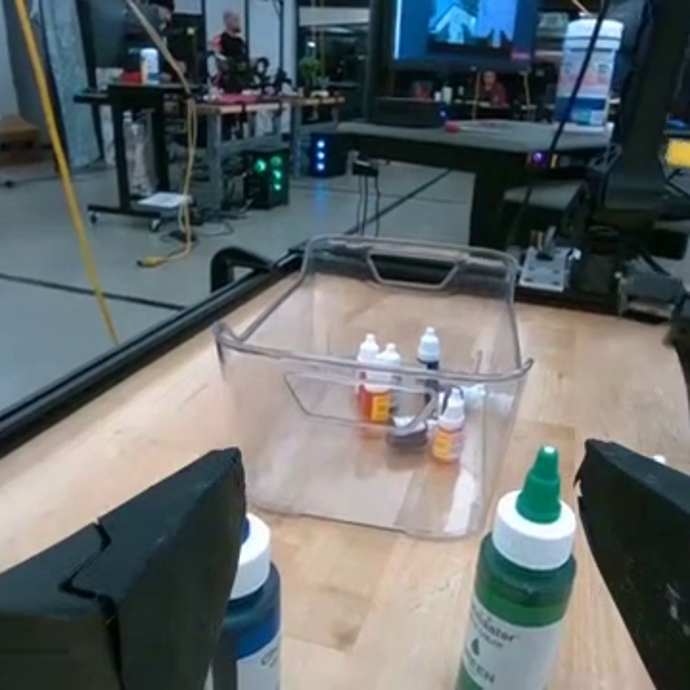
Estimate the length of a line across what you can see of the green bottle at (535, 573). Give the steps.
Real size ≈ 3.2 cm
Edge pixels: (477, 563), (572, 580)
Apparent size = √((572 - 477)² + (580 - 563)²) = 97 px
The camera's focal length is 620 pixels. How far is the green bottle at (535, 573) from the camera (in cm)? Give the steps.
Depth = focal length · real size / apparent size = 620 · 3.2 / 97 = 20.5 cm
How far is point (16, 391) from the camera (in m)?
2.05
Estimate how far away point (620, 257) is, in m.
0.71
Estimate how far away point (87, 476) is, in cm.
38.5
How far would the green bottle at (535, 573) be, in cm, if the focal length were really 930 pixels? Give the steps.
Depth = focal length · real size / apparent size = 930 · 3.2 / 97 = 30.7 cm
